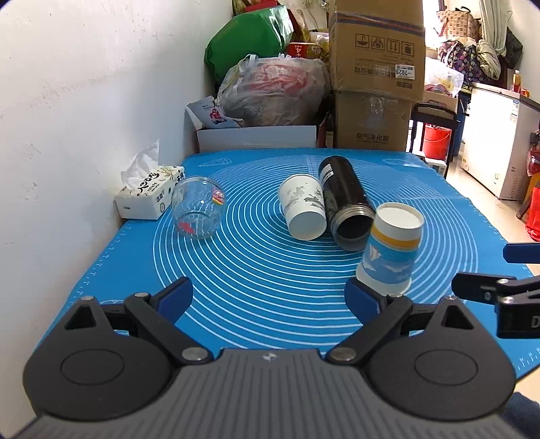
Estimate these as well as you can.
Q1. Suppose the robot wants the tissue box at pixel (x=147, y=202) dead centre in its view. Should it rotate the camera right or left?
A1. left

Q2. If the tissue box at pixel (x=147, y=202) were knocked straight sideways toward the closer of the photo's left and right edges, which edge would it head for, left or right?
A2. left

